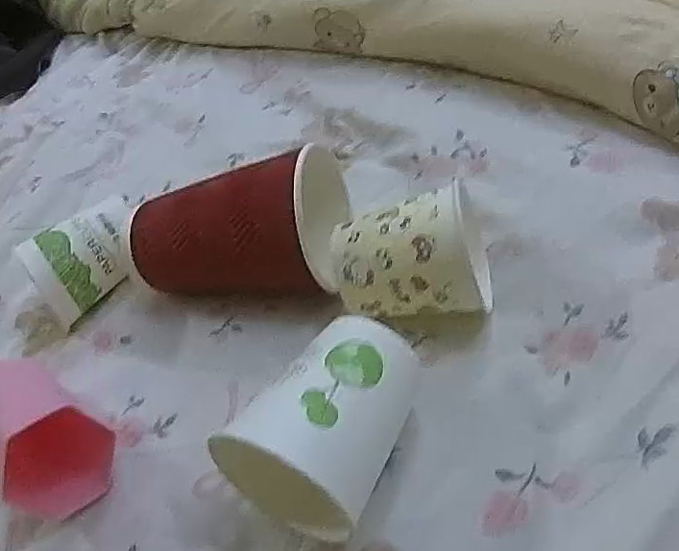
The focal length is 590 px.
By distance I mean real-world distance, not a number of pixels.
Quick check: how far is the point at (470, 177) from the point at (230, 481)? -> 23.4 centimetres
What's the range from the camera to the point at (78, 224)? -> 37.1 centimetres
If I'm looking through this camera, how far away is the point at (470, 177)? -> 36.6 centimetres
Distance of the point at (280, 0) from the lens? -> 52.7 centimetres
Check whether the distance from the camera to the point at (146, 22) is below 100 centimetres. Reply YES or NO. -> YES
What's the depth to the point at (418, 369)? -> 26.0 centimetres
